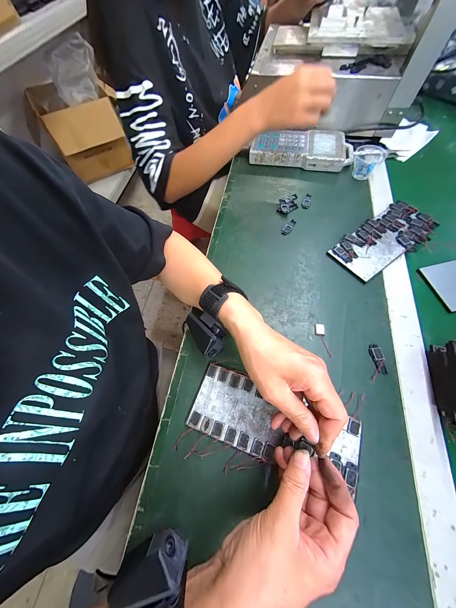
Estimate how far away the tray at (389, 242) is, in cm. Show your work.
Endpoints: (345, 267), (423, 213)
Actual size ≈ 16.9 cm
Size in pixels = √((423 − 345)² + (267 − 213)²) = 95 px
Focal length ≈ 210 px
Depth = focal length × actual size ÷ size in pixels = 210 × 16.9 ÷ 95 = 37.4 cm
